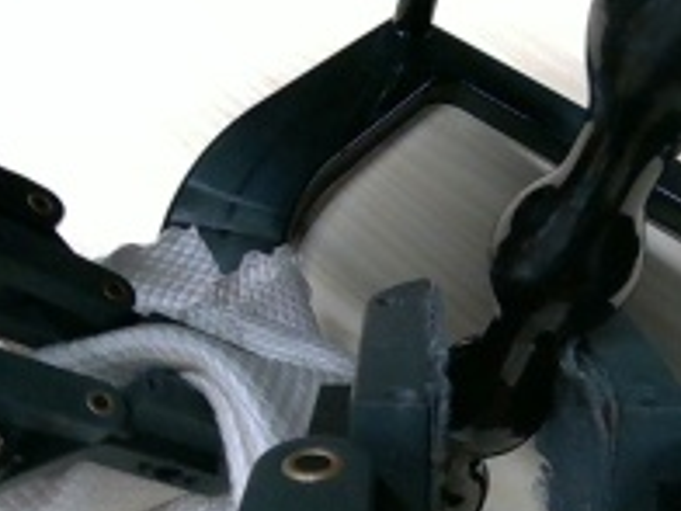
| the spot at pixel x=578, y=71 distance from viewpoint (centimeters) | 36 |
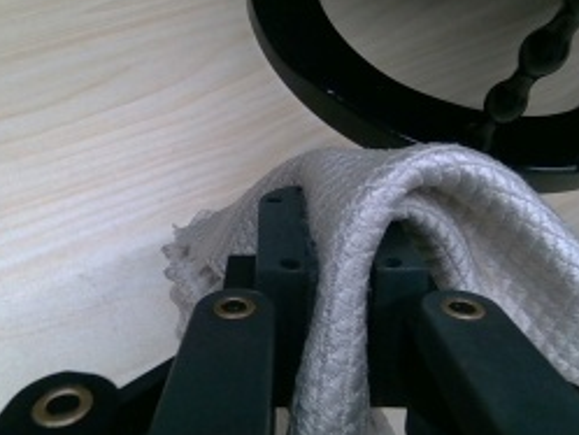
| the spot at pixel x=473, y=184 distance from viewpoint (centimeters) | 10 |
